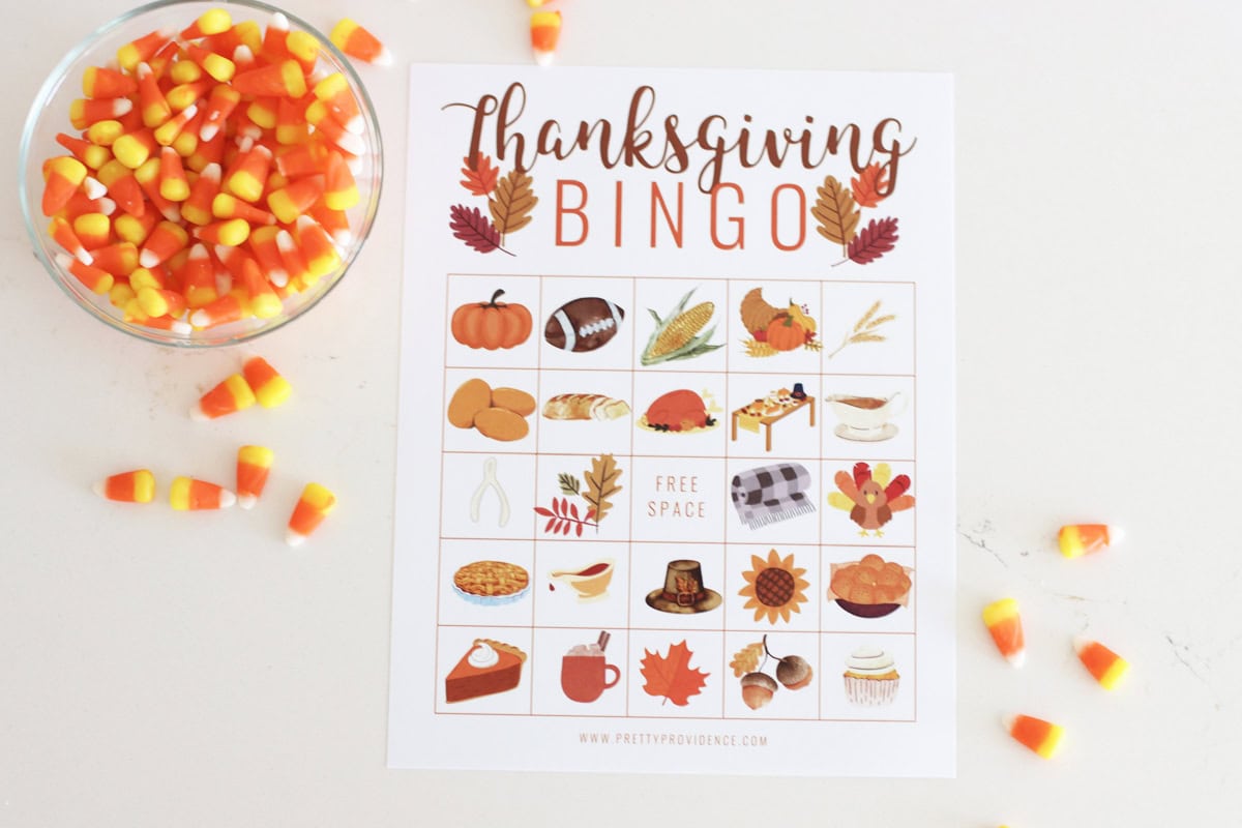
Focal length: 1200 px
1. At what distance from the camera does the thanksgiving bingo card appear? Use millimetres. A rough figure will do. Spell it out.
Four hundred seventy-eight millimetres
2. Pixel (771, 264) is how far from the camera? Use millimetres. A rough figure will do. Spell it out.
Four hundred eighty-two millimetres
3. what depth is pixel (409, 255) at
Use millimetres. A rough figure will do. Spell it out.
Four hundred eighty millimetres
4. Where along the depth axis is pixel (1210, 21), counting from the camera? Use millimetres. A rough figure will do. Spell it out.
Four hundred ninety-two millimetres
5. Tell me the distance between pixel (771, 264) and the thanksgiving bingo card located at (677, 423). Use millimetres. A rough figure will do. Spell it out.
Seventy-four millimetres
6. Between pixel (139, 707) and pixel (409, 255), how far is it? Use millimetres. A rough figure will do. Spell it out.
Two hundred seven millimetres
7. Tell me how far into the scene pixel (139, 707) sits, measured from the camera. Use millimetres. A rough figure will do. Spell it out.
Four hundred seventy millimetres
